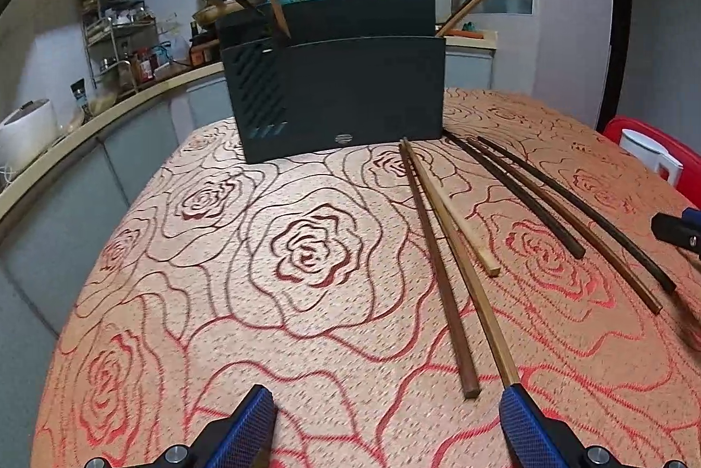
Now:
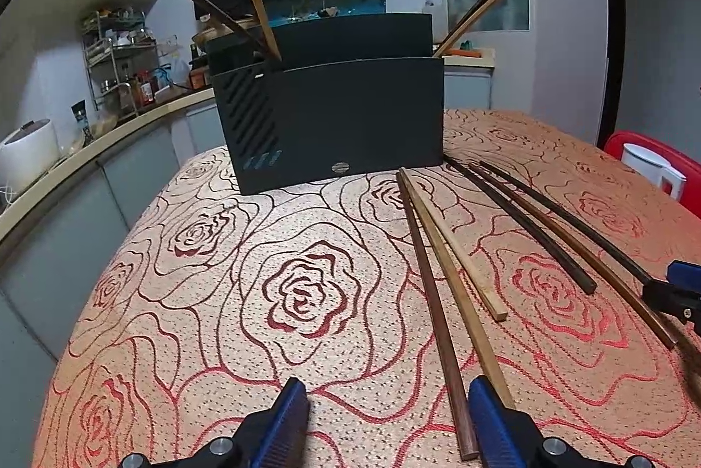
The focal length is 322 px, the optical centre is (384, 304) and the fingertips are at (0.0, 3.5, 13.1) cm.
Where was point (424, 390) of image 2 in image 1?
[423, 333]
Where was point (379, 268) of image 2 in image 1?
[380, 228]
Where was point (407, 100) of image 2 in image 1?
[409, 77]
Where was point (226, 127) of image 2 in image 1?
[234, 99]
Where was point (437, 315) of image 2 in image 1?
[438, 269]
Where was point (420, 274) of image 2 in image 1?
[420, 233]
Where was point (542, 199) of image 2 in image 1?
[536, 173]
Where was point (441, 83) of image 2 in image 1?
[442, 62]
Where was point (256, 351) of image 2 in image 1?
[264, 300]
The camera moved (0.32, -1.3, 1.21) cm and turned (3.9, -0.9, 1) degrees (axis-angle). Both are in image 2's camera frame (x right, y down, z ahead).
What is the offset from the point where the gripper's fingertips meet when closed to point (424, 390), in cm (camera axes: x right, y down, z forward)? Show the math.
Match in image 1: (423, 333)
Lens distortion: small
With the camera's turn undone = (423, 333) rotated by (-3.9, 0.9, -1) degrees = (429, 355)
Disparity in y = 355 - 390 = -35 px
Pixels from centre = 355 - 304 = 51 px
Depth = (focal length * move down - pixels from centre * move ahead) / disparity = (322 * (-1.3) - 51 * 1.21) / (-35) = (-418.6 - 61.71) / (-35) = -480.31 / (-35) = 13.7 cm
Right of the camera = (x - centre x) * depth / focal length = (424 - 384) * 13.7 / 322 = 1.7 cm
Down from the camera = (y - centre y) * depth / focal length = (390 - 304) * 13.7 / 322 = 3.7 cm
Offset = (right, down, depth) - fingertips = (1.7, 3.7, 13.7) - (0.0, 3.5, 13.1) = (1.7, 0.2, 0.6) cm
Is that point where the fingertips would close? maybe
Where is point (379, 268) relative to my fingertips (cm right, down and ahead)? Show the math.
Match in image 1: (380, 228)
Lens distortion: too large to triangulate
Depth ≈ 18.6 cm
Right of the camera = (x - centre x) * depth / focal length = (379 - 384) * 18.6 / 322 = -0.3 cm
Down from the camera = (y - centre y) * depth / focal length = (268 - 304) * 18.6 / 322 = -2.1 cm
Offset = (right, down, depth) - fingertips = (-0.3, -2.1, 18.6) - (0.0, 3.5, 13.1) = (-0.3, -5.6, 5.5) cm
Is that point where the fingertips would close? no
